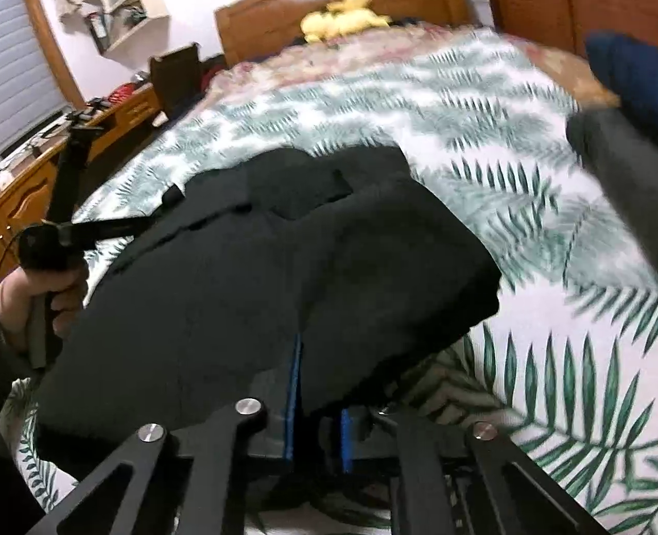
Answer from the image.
Q: Distance of the spot at pixel 48,158 from the lens? Tell me briefly.
A: 108.8 cm or so.
Q: What depth would a depth sensor at the camera report for the spot at pixel 206,167? Tell me briefly.
A: Depth: 52.8 cm.
Q: So is the spot at pixel 402,145 further from the camera than 20 cm, would you say?
A: Yes
Q: Is it more than 3.3 cm from the camera to the spot at pixel 389,444?
A: Yes
